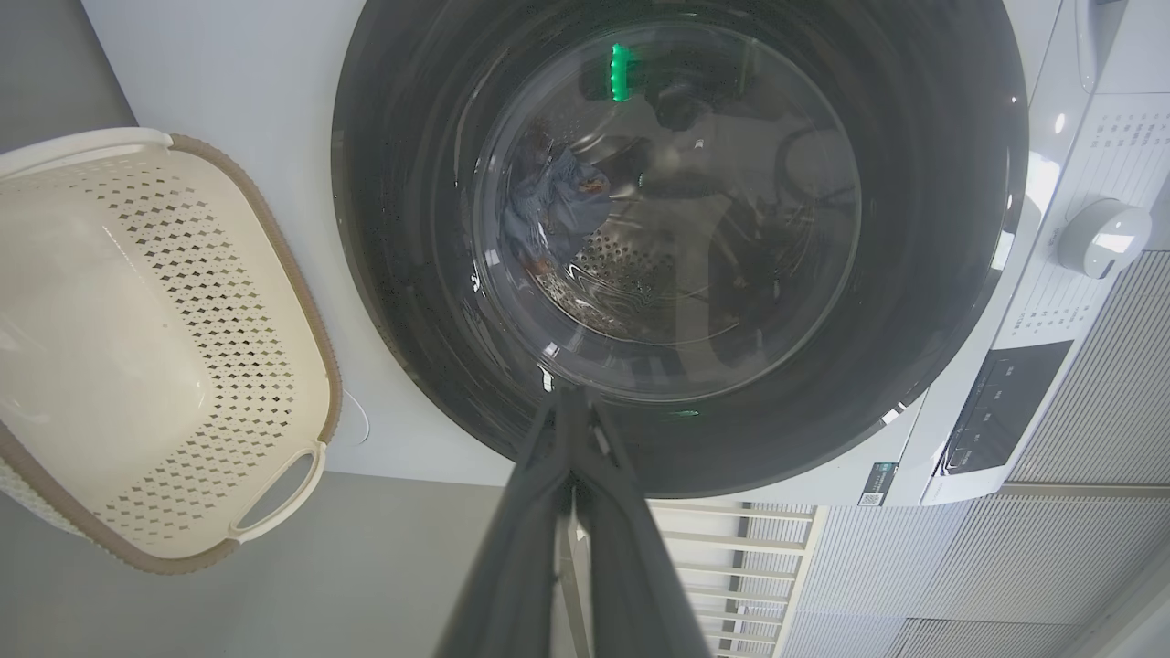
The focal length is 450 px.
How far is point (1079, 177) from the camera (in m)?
0.267
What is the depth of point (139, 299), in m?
0.383
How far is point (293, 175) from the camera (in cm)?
35.5
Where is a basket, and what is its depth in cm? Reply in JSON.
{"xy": [172, 382], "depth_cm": 41.0}
